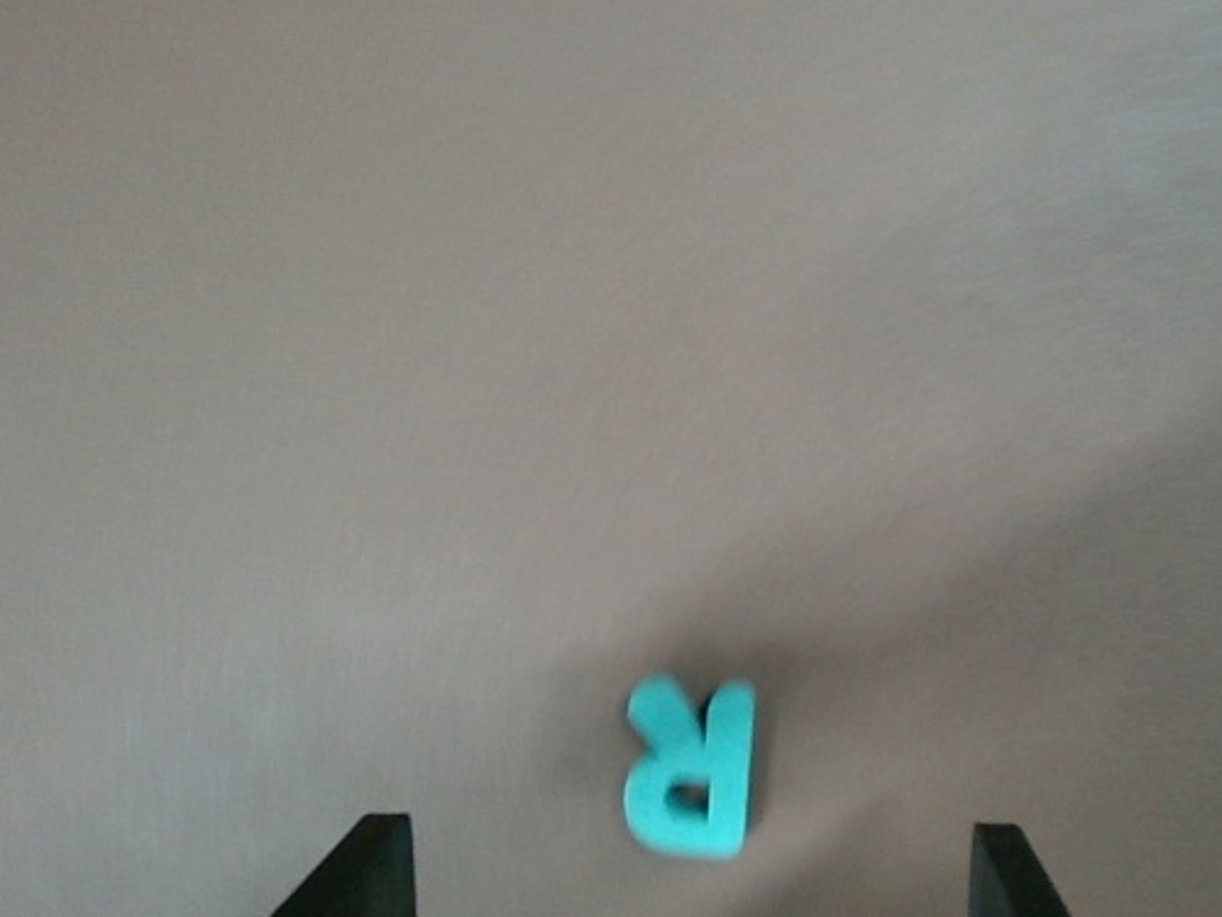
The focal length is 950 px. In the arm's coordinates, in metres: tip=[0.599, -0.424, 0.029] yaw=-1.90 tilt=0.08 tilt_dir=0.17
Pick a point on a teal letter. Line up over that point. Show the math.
Teal letter: pixel (687, 788)
Going straight down, the gripper lands at: (708, 813)
Error right in the image ≈ -0.005 m
Error up in the image ≈ 0.002 m
Image right, in the arm's axes = (cos(yaw), sin(yaw)) = (cos(-1.90), sin(-1.90)) = (-0.323, -0.946)
Image up, in the arm's axes = (-sin(yaw), cos(yaw)) = (0.946, -0.323)
Move = error right × image right + error up × image up = -0.005 × (-0.323, -0.946) + 0.002 × (0.946, -0.323) = (0.004, 0.004) m
Target = tip + move = (0.599, -0.424) + (0.004, 0.004) = (0.603, -0.420) m
Distance to move = √(0.004² + 0.004²) = 0.006 m
Lined up before the move (within 0.02 m)? 0.006 < 0.02, so yes
